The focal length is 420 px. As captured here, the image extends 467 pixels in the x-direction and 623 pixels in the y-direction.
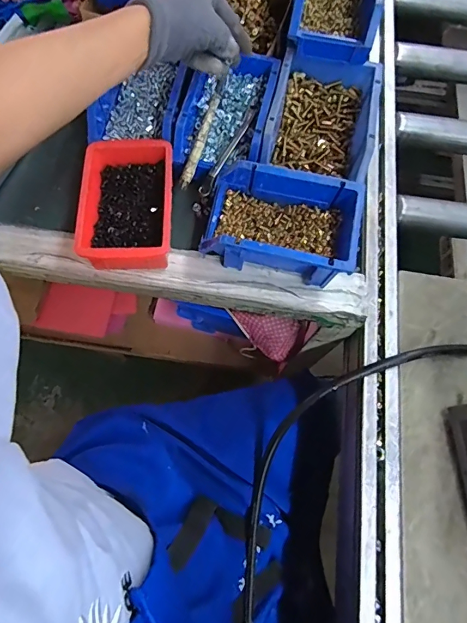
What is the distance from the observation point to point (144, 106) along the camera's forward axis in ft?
1.70

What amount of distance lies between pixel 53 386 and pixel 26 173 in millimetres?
802

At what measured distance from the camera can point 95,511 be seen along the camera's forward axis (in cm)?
24.1

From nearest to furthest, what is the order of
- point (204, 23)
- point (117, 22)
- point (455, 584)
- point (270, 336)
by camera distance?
point (117, 22) < point (204, 23) < point (455, 584) < point (270, 336)

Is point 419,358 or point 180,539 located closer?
point 180,539

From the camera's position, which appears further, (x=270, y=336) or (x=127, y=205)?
(x=270, y=336)

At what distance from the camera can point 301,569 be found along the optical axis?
1.857ft

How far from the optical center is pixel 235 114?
509mm

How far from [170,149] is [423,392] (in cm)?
39.5

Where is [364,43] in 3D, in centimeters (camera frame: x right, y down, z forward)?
(15.2, -31.1, 46.2)

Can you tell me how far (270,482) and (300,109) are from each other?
49.2 cm

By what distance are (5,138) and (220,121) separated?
0.986 ft

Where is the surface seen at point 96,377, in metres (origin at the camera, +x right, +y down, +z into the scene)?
(-0.389, 0.183, 1.192)

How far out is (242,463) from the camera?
54.8 cm

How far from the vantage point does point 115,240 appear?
46.0 centimetres

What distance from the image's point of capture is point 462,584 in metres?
0.42

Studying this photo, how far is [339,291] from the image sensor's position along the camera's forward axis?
480 millimetres

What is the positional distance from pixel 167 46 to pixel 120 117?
151mm

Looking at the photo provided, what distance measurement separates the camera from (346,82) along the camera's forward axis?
510mm

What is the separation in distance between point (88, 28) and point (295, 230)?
282 millimetres

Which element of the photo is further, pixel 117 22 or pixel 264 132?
pixel 264 132

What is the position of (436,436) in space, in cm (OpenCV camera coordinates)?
(21.7, 13.1, 46.6)

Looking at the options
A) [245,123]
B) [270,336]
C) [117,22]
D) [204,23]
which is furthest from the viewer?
[270,336]
